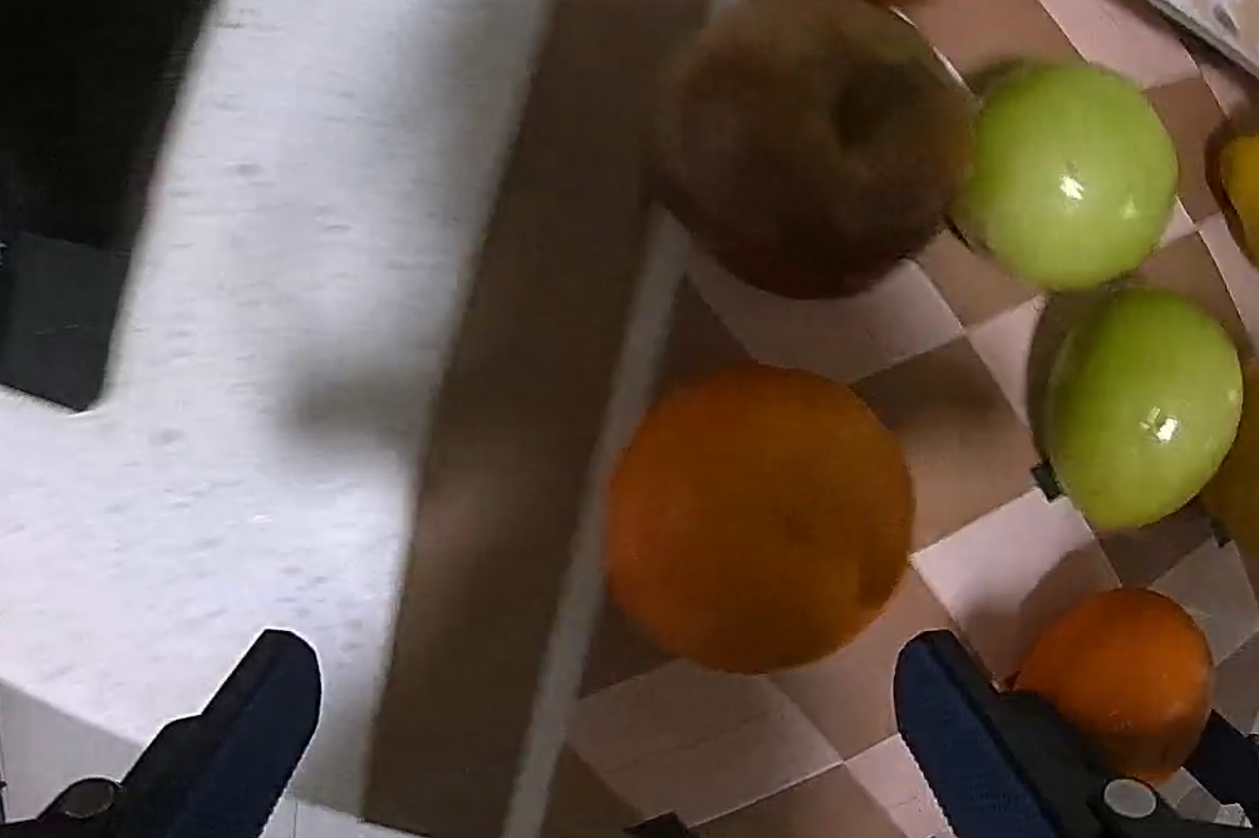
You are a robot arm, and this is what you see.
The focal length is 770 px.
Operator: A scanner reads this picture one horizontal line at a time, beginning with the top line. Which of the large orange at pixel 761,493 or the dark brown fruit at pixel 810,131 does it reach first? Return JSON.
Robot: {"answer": "the dark brown fruit"}
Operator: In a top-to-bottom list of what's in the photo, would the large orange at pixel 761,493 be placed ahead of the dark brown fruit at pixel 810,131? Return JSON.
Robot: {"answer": "no"}
